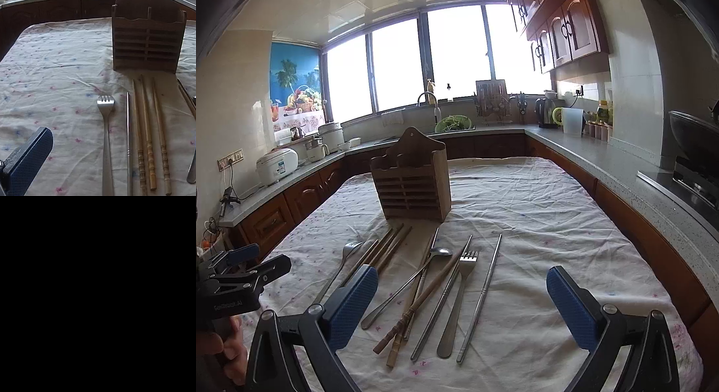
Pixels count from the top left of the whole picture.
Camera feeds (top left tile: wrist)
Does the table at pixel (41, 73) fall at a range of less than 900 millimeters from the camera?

Yes

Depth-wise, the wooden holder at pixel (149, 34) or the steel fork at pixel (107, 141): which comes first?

The steel fork is closest.

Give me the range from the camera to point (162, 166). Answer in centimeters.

Around 19.8 centimeters.

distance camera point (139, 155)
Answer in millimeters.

I'd estimate 213 millimeters.

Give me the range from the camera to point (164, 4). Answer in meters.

Roughly 0.316 meters from the viewpoint.

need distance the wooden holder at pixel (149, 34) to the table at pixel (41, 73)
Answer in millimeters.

Close to 247 millimeters.

